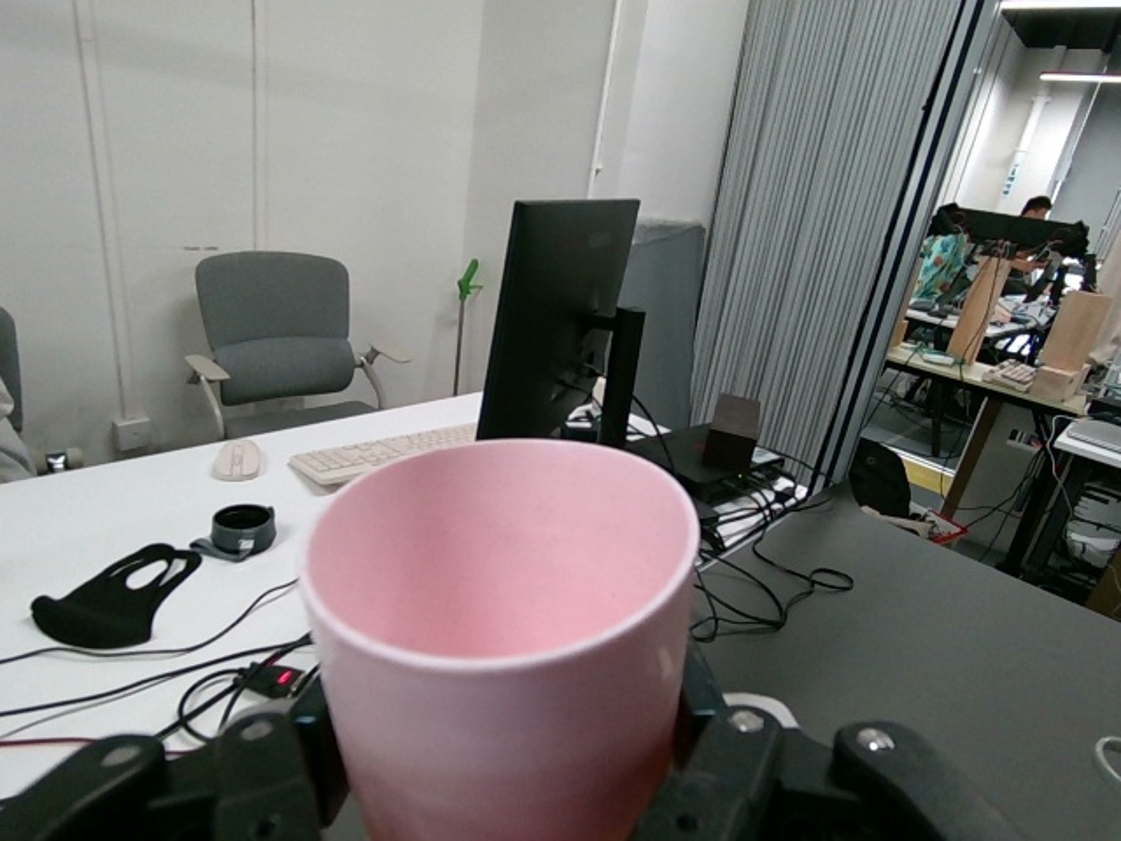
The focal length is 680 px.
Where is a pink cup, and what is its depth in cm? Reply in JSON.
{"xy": [496, 587], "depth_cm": 15.1}
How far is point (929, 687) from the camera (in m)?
0.778
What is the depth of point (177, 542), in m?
0.841
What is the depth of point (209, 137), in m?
1.890
